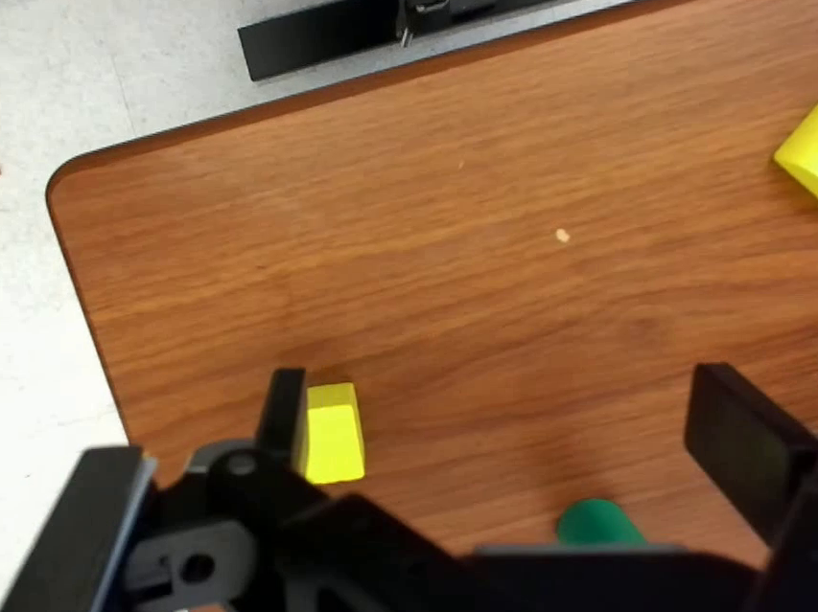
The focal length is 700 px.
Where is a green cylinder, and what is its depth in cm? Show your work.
Pixel: (599, 525)
Opposite edges: (557, 521), (634, 524)
Apparent size = √((634 - 557)² + (524 - 521)²) = 77 px
Real size ≈ 3.1 cm
Depth = focal length × real size / apparent size = 700 × 3.1 / 77 = 28.2 cm
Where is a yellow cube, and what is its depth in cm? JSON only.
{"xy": [337, 433], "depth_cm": 24.7}
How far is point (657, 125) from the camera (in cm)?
26.5
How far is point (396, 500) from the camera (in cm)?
29.9
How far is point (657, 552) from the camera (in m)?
0.097
